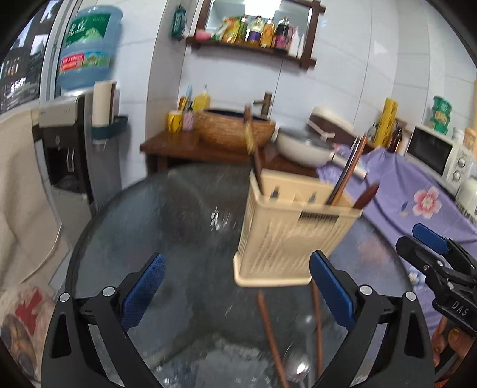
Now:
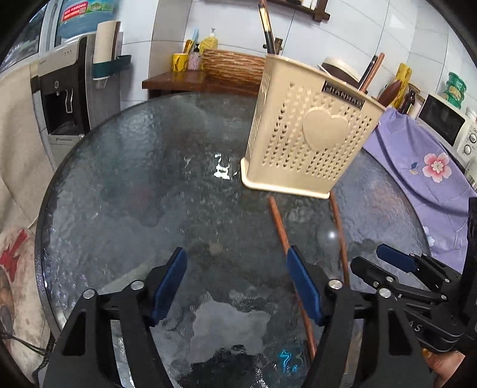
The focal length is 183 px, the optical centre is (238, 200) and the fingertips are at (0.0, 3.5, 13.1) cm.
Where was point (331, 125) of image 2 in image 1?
[308, 241]
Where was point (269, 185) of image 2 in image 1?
[257, 282]
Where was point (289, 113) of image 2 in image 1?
[270, 238]
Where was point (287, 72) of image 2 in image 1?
[267, 213]
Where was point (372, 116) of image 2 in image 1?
[347, 221]
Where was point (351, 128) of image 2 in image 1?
[327, 235]
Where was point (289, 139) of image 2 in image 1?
[272, 253]
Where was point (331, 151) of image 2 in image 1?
[309, 254]
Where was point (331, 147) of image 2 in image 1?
[309, 252]
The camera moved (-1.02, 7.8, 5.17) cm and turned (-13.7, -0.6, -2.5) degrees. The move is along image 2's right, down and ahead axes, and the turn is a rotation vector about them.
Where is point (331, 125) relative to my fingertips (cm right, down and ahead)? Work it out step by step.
Same point in image 1: (308, 241)
Lens distortion: too large to triangulate
Depth ≈ 15.9 cm
Right of the camera ≈ 9.6 cm
Down from the camera ≈ -7.8 cm
From the fingertips = (right, down, depth) - fingertips = (9.6, -7.8, 15.9) - (0.0, 3.5, 13.1) = (9.6, -11.3, 2.8) cm
Between the fingers? no
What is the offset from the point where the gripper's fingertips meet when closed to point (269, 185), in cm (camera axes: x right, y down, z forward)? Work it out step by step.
Same point in image 1: (257, 282)
Lens distortion: too large to triangulate
Depth ≈ 22.8 cm
Right of the camera = (x - centre x) · depth / focal length = (269 - 238) · 22.8 / 183 = 3.9 cm
Down from the camera = (y - centre y) · depth / focal length = (185 - 200) · 22.8 / 183 = -1.9 cm
From the fingertips = (right, down, depth) - fingertips = (3.9, -1.9, 22.8) - (0.0, 3.5, 13.1) = (3.9, -5.4, 9.7) cm
Between the fingers? no
